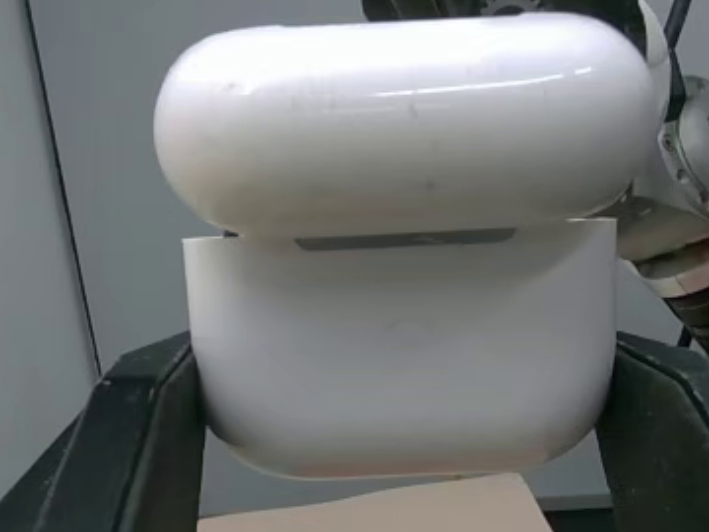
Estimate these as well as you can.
What's the distance from my viewpoint to the surface at 190,465? The depth is 8.7 centimetres.
What's the distance from my viewpoint to the surface at 335,136? The depth is 7.2 centimetres.
What's the distance from my viewpoint to the surface at 420,393? The depth is 8.6 centimetres.
What's the distance from my viewpoint to the surface at 398,125? The depth is 7.2 centimetres.
What's the distance from my viewpoint to the surface at 436,349? The depth is 8.6 centimetres.
What's the distance from my viewpoint to the surface at 654,180? The depth is 25.5 centimetres.
